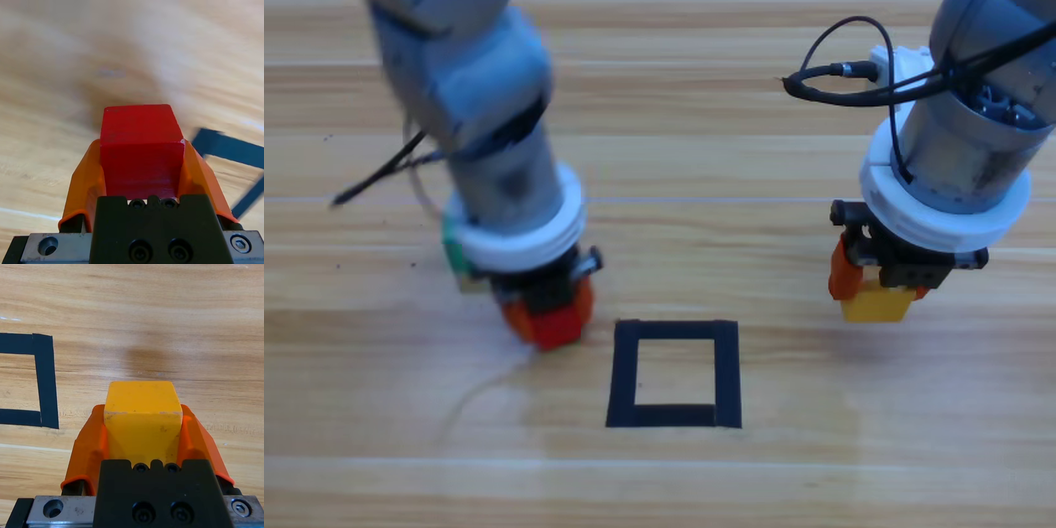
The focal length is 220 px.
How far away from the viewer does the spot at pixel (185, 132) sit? About 16.6 cm from the camera.
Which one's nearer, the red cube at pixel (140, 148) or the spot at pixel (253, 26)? The red cube at pixel (140, 148) is closer.
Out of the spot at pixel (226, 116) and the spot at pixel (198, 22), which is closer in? Should be the spot at pixel (198, 22).
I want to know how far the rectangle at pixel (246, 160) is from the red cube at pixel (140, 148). Straight line: 12.6 cm.
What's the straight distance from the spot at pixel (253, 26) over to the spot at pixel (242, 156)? Roughly 10.2 cm in a straight line.
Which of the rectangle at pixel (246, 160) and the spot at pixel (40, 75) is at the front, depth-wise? Closer: the spot at pixel (40, 75)
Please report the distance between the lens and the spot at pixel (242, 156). It's roughly 18.5 cm from the lens.
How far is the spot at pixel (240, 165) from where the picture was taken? Somewhere near 19.0 cm.
